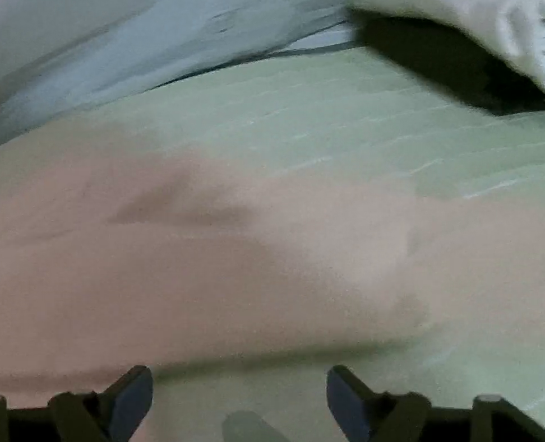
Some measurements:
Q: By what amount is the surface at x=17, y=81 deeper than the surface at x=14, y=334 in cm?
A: 19.5 cm
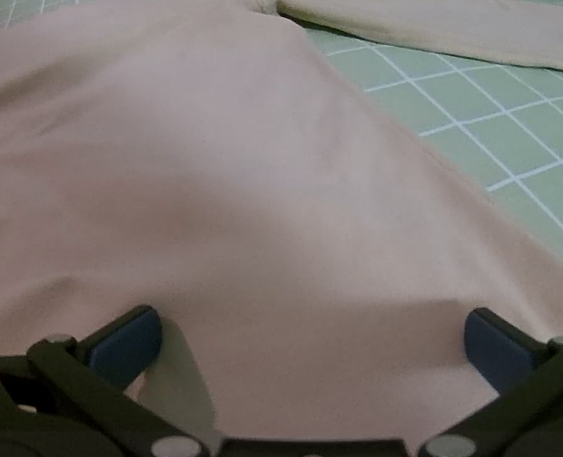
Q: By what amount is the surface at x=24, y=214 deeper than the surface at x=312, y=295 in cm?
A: 2.6 cm
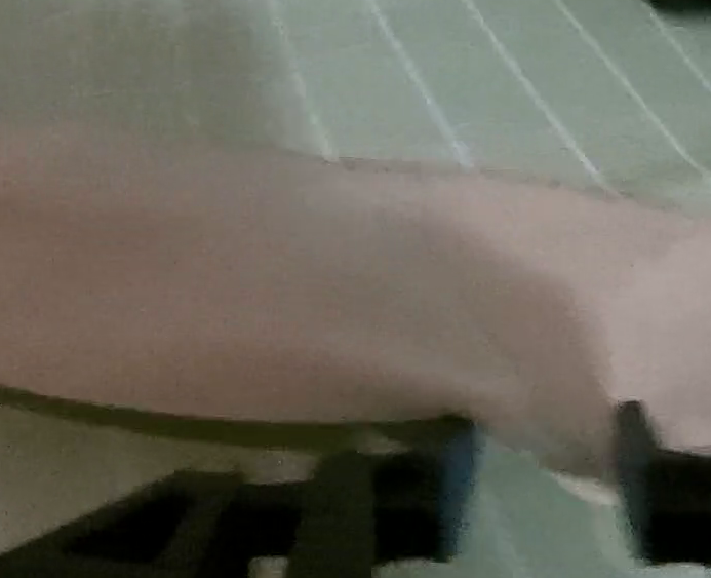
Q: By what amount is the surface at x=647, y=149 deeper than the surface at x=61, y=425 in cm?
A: 6.9 cm
